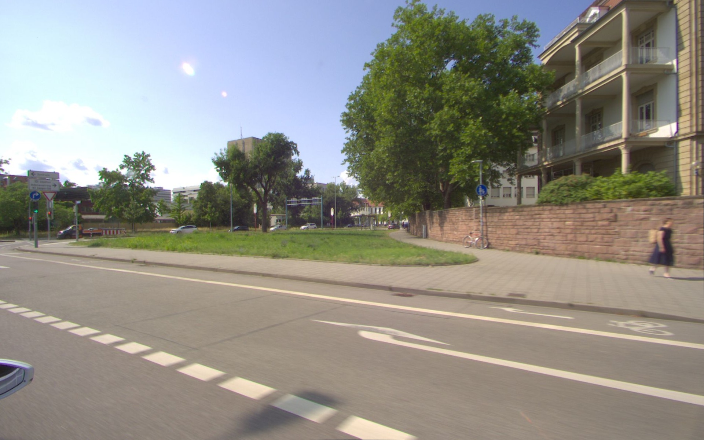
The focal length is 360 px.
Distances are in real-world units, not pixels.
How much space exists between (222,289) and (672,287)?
11254 millimetres

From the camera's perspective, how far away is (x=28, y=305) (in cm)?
724

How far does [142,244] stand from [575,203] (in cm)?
2297

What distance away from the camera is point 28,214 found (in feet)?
171

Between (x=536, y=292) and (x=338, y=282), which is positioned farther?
(x=338, y=282)

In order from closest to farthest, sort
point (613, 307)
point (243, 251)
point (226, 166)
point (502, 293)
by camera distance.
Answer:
point (613, 307) < point (502, 293) < point (243, 251) < point (226, 166)

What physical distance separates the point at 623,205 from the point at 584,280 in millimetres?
5244

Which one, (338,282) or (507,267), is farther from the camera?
(507,267)

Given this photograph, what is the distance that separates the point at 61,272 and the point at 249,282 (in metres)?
7.23

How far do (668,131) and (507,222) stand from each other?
543 inches

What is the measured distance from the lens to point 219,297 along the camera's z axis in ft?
26.7

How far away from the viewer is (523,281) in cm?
983

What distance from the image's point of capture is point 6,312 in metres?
6.64

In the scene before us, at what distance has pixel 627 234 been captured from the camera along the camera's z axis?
1291 centimetres

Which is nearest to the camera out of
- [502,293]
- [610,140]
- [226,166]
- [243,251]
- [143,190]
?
[502,293]

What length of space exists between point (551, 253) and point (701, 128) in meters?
13.9

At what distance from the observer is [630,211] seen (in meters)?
12.8

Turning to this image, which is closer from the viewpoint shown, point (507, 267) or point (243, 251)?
point (507, 267)

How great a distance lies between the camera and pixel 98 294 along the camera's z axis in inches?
335

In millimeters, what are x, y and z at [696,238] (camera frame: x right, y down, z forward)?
(10815, 366, 11307)

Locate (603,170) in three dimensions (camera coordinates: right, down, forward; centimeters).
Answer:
(1942, -416, 2781)

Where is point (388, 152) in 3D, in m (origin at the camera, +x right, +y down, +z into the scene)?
(2.64, -5.23, 26.27)

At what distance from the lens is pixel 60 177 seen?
26179 millimetres
